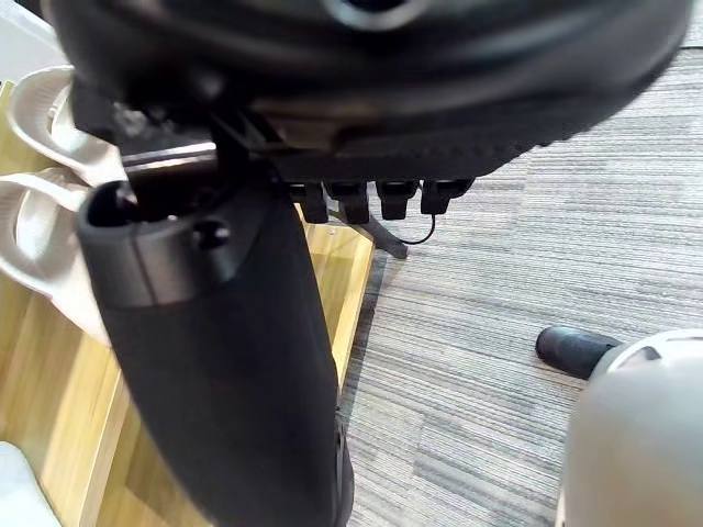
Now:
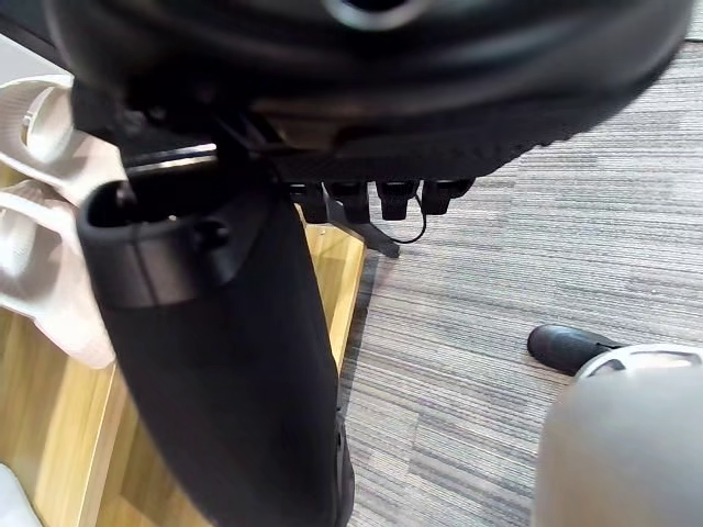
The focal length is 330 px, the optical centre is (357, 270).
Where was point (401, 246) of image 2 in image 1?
[409, 247]
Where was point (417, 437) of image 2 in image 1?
[422, 438]
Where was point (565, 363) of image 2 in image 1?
[572, 365]
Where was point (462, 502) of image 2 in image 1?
[467, 505]
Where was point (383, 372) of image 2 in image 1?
[389, 373]
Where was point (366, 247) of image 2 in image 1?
[374, 247]
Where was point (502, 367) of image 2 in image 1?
[509, 368]
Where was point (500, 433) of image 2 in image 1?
[506, 435]
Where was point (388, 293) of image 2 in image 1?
[395, 294]
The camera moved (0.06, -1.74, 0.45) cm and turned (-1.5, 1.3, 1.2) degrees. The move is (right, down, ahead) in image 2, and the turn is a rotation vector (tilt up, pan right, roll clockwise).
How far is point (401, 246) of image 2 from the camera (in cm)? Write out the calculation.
Same point in image 1: (409, 247)
Lens distortion: small
Corrected for the turn = (409, 247) rotated by (1.5, -1.3, -1.2) degrees = (401, 237)
Parallax in y = 237 - 246 = -9 px, too small to triangulate
Estimated depth ≈ 65.2 cm
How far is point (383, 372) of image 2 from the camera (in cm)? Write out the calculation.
Same point in image 1: (389, 373)
Lens distortion: small
Corrected for the turn = (389, 373) rotated by (1.5, -1.3, -1.2) degrees = (383, 363)
Parallax in y = 363 - 372 = -9 px, too small to triangulate
Estimated depth ≈ 62.1 cm
